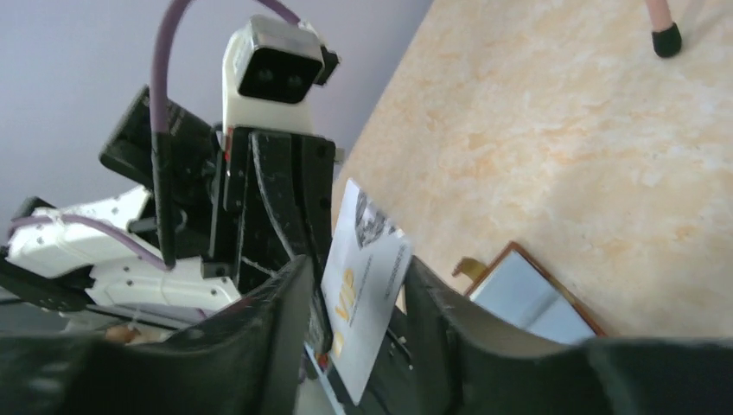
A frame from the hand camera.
how about the point at x=390, y=50, is it farther than 80in from the camera
Write 1 for yes and 0 for no.
0
Is the point at x=636, y=241 nearer to the point the photo was taken from than the point at x=147, y=156? Write 1 for yes and 0 for no.
0
Between the point at x=377, y=290 and the point at x=525, y=154, how much farther out is the latter?
11.1in
how far is the point at x=525, y=154 from the point at x=545, y=44 in real life
6.2in
Estimate how far the point at x=636, y=241 lies from the point at x=377, y=290 in the physical scene.
10.6in
depth of the point at x=481, y=131
19.6in
Estimate the camera's range to the point at x=545, y=44.
18.4in
